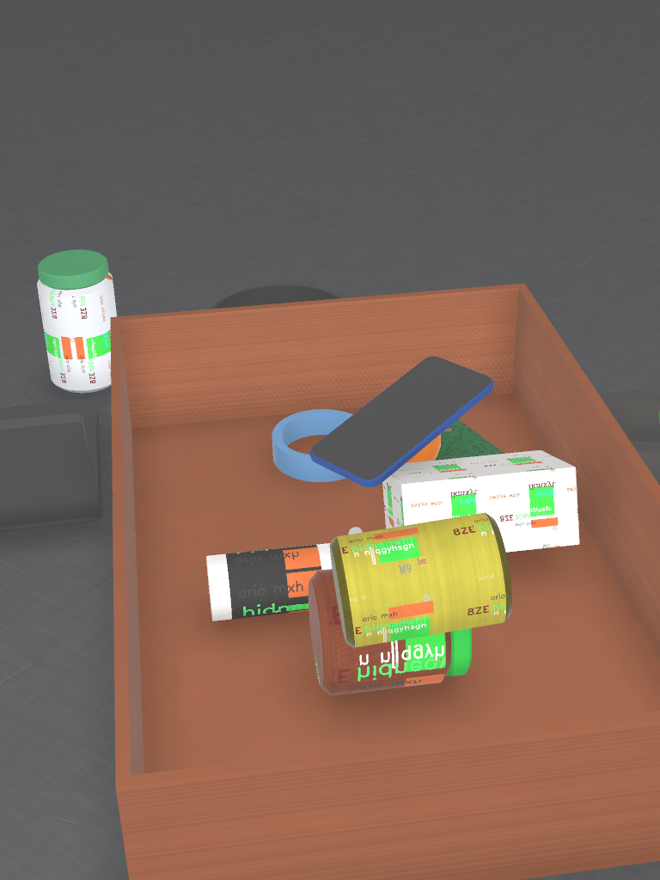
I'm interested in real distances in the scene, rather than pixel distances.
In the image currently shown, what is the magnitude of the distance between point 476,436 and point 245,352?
0.792 ft

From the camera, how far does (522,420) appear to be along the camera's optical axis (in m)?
1.278

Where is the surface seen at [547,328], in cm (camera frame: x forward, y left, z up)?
(118.8, -19.8, 10.1)

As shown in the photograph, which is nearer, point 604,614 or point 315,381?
point 604,614

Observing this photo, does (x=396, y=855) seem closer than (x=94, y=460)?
Yes

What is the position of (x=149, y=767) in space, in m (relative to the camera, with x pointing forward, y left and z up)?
(0.891, 0.123, -0.223)

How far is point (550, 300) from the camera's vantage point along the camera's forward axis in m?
1.517

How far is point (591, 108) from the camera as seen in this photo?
2.134m

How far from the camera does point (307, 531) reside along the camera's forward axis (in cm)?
112.5

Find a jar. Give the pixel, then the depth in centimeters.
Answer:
[77, 319], 130.0 centimeters

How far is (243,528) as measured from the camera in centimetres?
113.2

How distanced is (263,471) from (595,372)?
1.266 feet

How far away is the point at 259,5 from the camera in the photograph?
2.798 m

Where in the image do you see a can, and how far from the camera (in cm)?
[421,579], 83.4 cm

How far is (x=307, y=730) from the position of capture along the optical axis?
3.013 feet

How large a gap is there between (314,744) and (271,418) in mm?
453

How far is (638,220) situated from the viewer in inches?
67.72

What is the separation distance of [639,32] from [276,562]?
1889 mm

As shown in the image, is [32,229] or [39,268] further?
[32,229]
